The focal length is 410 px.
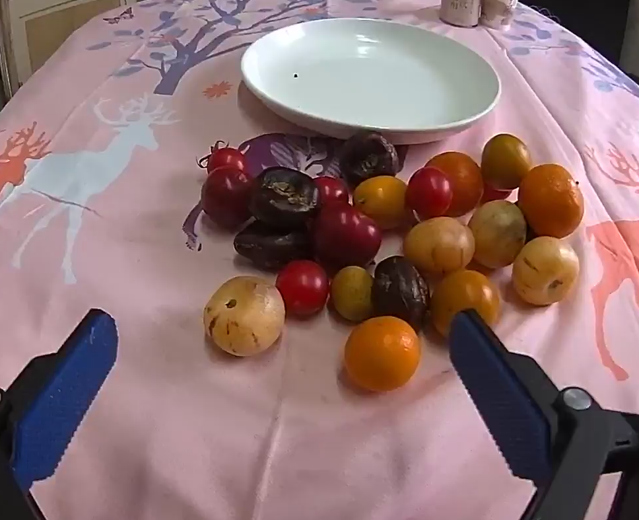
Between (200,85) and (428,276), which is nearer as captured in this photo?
(428,276)

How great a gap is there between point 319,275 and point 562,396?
0.516ft

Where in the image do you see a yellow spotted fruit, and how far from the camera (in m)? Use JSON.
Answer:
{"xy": [243, 316], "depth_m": 0.192}

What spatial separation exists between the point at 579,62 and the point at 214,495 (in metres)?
0.627

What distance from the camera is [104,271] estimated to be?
0.235 meters

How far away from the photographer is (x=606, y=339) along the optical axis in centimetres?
20.1

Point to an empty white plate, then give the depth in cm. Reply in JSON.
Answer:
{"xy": [371, 80], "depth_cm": 38.9}

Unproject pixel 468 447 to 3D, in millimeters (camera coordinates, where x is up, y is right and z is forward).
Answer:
(-91, 71, 170)

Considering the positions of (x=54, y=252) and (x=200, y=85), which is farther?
(x=200, y=85)

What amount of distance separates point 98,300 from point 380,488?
187 millimetres

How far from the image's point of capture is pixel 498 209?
227mm

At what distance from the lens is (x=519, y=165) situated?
238 mm

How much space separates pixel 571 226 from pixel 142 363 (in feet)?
0.852

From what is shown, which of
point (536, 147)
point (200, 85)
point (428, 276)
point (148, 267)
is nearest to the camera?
point (428, 276)

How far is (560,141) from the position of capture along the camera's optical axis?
0.332m

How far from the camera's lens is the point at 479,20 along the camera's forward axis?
1.792 feet

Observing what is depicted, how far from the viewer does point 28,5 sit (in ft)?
3.037

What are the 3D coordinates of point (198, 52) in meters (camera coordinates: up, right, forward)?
(0.262, -0.153, 0.453)

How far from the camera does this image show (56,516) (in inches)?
5.30
